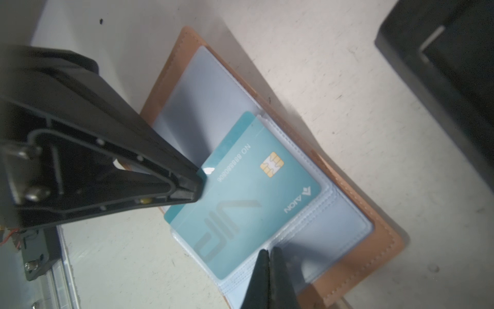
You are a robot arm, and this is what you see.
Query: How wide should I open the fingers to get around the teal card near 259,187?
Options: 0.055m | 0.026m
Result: 0.055m
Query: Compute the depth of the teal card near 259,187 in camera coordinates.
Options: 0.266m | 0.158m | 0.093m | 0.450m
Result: 0.093m
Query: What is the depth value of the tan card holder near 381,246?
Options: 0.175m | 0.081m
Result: 0.081m
